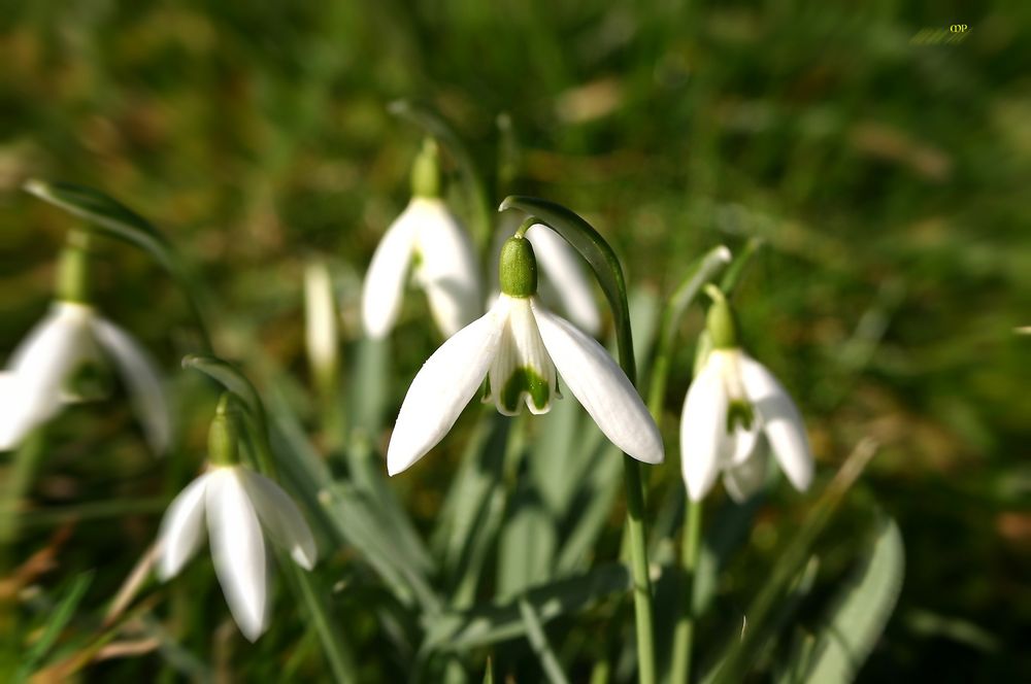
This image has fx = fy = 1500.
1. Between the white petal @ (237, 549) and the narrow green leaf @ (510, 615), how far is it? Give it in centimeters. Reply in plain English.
Looks like 4.0 centimeters.
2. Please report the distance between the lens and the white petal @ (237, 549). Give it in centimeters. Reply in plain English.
I'd estimate 17.4 centimeters.
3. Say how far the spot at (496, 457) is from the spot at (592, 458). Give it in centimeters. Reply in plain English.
It's about 1.8 centimeters.
